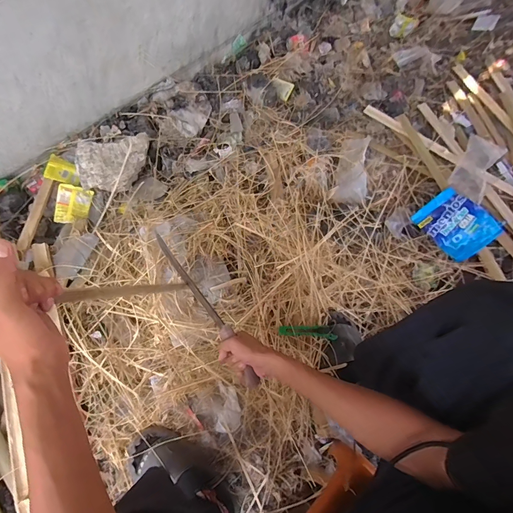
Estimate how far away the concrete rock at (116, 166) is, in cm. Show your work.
Endpoints: (74, 161), (146, 161)
True size ~ 22.2 cm
Size in the image = 146 - 74 = 72 px
Focal length ~ 330 px
Depth = focal length * true size / size in the image = 330 * 22.2 / 72 = 101.8 cm
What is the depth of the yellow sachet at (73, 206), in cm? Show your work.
Endpoints: (71, 185), (63, 224)
True size ~ 12.5 cm
Size in the image = sqrt((71 - 63)**2 + (224 - 185)**2) = 40 px
Depth = focal length * true size / size in the image = 330 * 12.5 / 40 = 103.1 cm
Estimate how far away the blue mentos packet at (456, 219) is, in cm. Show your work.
Endpoints: (432, 199), (486, 247)
True size ~ 20.6 cm
Size in the image = sqrt((486 - 432)**2 + (247 - 199)**2) = 72 px
Depth = focal length * true size / size in the image = 330 * 20.6 / 72 = 94.4 cm
